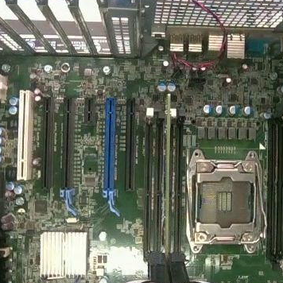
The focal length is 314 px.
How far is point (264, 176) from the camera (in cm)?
31.7
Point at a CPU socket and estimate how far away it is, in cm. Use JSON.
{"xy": [226, 200], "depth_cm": 31.2}
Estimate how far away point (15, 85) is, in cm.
31.0
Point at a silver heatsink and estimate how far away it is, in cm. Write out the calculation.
Pixel: (64, 253)
Edges: (40, 255), (87, 255)
Size in the image = 87 − 40 = 47 px
Physical size ≈ 4.6 cm
Depth = focal length × physical size / size in the image = 314 × 4.6 / 47 = 30.7 cm
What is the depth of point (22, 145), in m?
0.296
